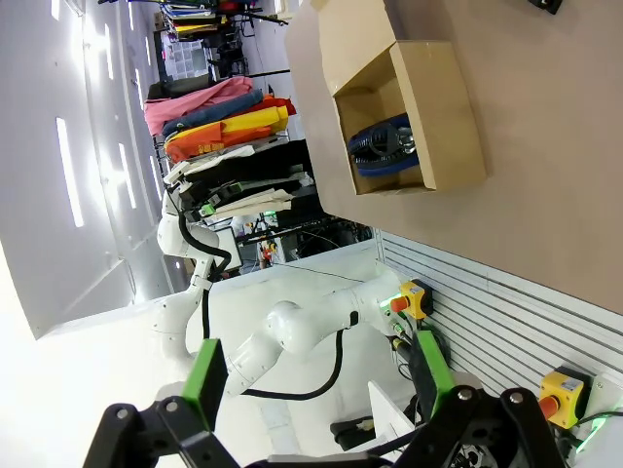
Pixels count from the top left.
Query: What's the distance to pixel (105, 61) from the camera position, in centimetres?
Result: roughly 426.8 centimetres
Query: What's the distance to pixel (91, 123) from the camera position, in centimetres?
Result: roughly 361.0 centimetres
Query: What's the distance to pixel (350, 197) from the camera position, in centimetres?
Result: roughly 87.4 centimetres
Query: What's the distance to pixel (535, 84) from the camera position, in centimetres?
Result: roughly 28.0 centimetres
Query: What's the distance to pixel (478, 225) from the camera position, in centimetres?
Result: roughly 44.6 centimetres
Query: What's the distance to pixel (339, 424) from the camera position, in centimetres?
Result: roughly 225.3 centimetres
